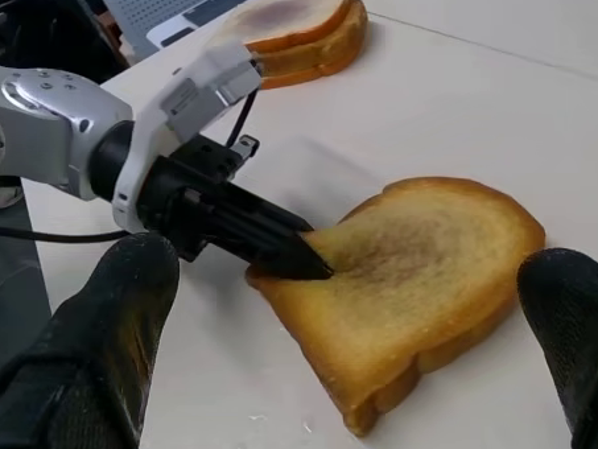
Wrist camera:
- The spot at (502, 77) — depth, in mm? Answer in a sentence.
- The spot at (502, 77) has a depth from the camera of 395 mm.
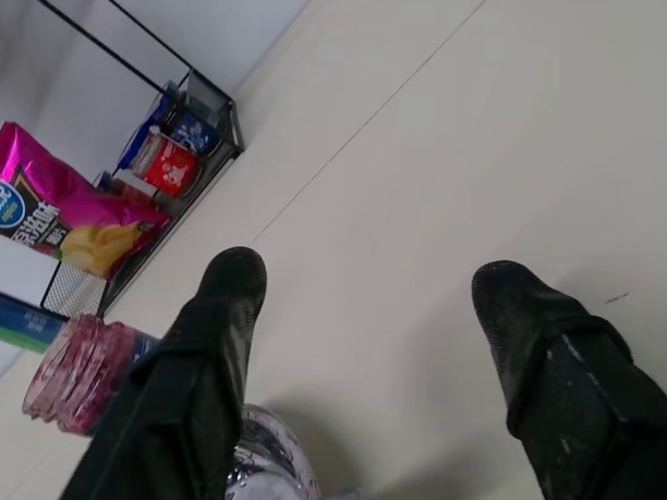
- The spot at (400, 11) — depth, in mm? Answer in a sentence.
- The spot at (400, 11) has a depth from the camera of 334 mm.
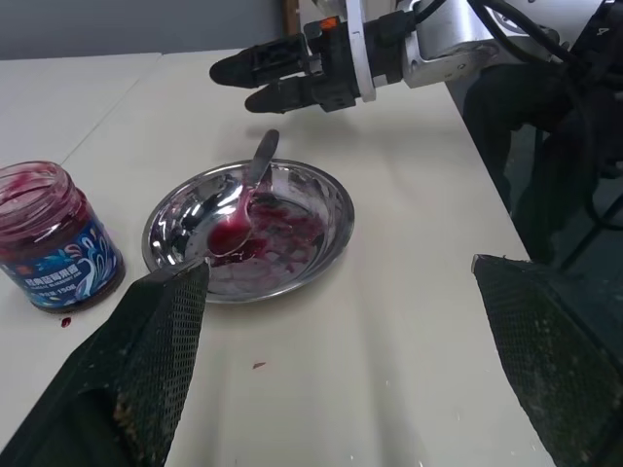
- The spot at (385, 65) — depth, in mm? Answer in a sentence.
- The spot at (385, 65) has a depth from the camera of 274 mm.
